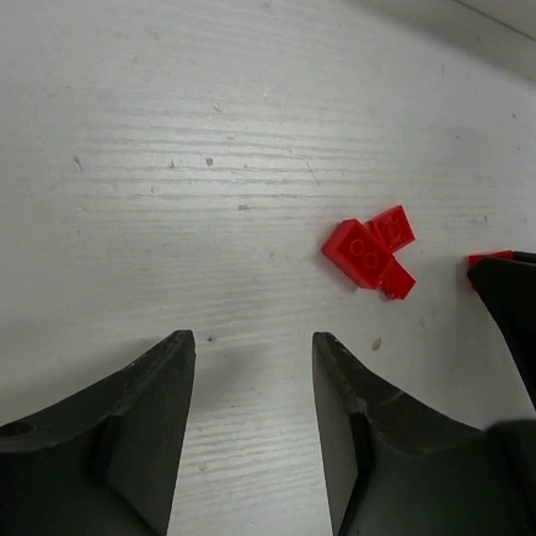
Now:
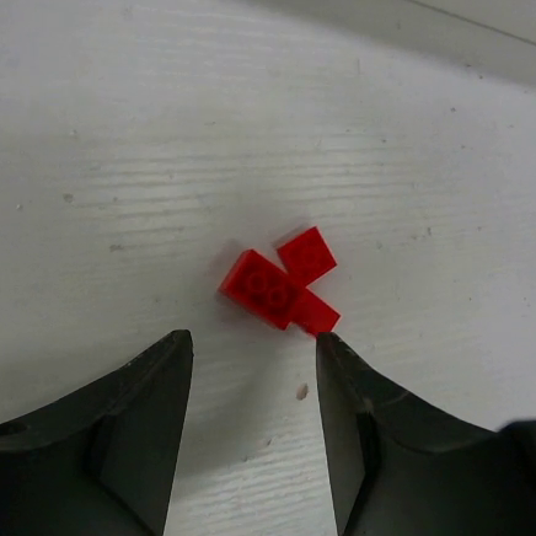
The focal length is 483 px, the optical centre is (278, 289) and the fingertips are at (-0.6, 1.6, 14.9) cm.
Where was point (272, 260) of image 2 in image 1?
[368, 229]
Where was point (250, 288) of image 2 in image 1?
[351, 251]
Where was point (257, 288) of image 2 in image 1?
[356, 251]
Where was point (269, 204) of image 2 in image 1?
[366, 182]
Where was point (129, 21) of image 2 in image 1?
[268, 13]
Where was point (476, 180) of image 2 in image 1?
[527, 178]
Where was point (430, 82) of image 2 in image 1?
[499, 91]
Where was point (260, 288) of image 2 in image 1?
[358, 252]
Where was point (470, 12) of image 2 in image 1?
out of view
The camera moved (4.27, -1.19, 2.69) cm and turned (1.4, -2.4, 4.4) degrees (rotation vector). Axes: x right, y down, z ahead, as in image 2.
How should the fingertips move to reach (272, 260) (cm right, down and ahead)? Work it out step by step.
Same point in image 1: (368, 229)
Lens distortion: small
Corrected for the turn = (368, 229) rotated by (-1.4, 2.4, -4.4) degrees = (384, 233)
Shift in x = 384 - 272 = 112 px
Pixels from centre = 384 - 278 = 106 px
Depth = (focal length × move right - pixels from centre × move ahead) / shift = (483 × 4.27 - 106 × 2.69) / 112 = (2062.41 - 285.14) / 112 = 1777.27 / 112 = 15.9 cm
Right of the camera = (x - centre x) × depth / focal length = (272 - 278) × 15.9 / 483 = -0.2 cm
Down from the camera = (y - centre y) × depth / focal length = (260 - 289) × 15.9 / 483 = -1.0 cm
From the fingertips = (right, down, depth) - fingertips = (-0.2, -1.0, 15.9) - (-0.6, 1.6, 14.9) = (0.4, -2.6, 1.0) cm
Between the fingers? no
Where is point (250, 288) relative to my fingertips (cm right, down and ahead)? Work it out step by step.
Same point in image 1: (351, 251)
Lens distortion: small
Corrected for the turn = (351, 251) rotated by (-1.4, 2.4, -4.4) degrees = (369, 256)
Shift in x = 369 - 250 = 119 px
Pixels from centre = 369 - 278 = 91 px
Depth = (focal length × move right - pixels from centre × move ahead) / shift = (483 × 4.27 - 91 × 2.69) / 119 = (2062.41 - 244.79) / 119 = 1817.62 / 119 = 15.3 cm
Right of the camera = (x - centre x) × depth / focal length = (250 - 278) × 15.3 / 483 = -0.9 cm
Down from the camera = (y - centre y) × depth / focal length = (288 - 289) × 15.3 / 483 = 0.0 cm
From the fingertips = (right, down, depth) - fingertips = (-0.9, 0.0, 15.3) - (-0.6, 1.6, 14.9) = (-0.3, -1.6, 0.4) cm
Between the fingers? no
